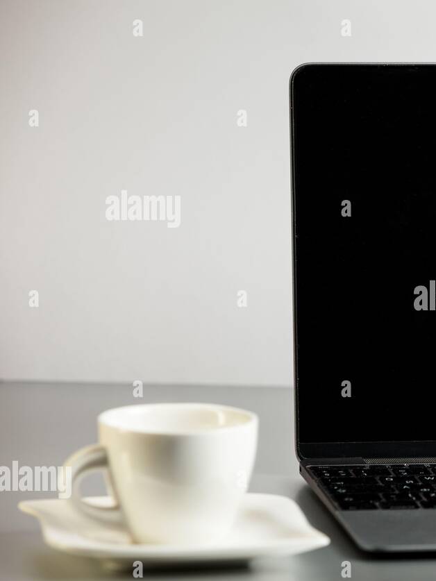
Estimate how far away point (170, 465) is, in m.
0.897
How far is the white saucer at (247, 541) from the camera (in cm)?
90.7
